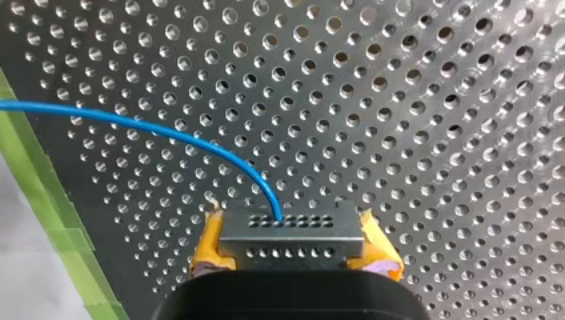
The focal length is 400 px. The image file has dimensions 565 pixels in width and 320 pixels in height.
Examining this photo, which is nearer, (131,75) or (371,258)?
(371,258)

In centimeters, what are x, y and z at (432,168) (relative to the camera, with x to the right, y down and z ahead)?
(9.9, -0.2, 27.0)

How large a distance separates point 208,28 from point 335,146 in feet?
0.365

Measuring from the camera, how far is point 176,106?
0.281m

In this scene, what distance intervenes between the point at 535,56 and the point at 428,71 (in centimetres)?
5.7

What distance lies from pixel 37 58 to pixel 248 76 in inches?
5.90

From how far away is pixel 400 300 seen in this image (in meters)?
0.083

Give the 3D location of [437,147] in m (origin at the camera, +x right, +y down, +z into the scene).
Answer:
(0.101, -0.016, 0.264)

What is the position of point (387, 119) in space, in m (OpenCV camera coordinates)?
(0.067, -0.034, 0.260)

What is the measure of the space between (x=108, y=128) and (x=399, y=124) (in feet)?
0.686

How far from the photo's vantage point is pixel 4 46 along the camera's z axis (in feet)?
0.923

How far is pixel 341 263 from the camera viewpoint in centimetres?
12.3

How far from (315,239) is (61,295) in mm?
387

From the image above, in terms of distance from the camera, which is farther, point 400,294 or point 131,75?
point 131,75

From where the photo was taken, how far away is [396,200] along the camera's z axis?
0.286 metres

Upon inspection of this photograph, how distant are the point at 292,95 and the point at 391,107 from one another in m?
0.063

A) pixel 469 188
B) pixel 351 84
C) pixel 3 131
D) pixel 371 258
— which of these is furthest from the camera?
pixel 3 131

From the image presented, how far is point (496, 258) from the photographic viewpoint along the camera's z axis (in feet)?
0.967

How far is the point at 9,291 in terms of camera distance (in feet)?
1.418

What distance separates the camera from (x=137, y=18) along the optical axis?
0.256 m

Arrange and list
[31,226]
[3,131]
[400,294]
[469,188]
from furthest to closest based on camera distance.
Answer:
[31,226], [3,131], [469,188], [400,294]

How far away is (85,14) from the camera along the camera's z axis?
0.260 meters
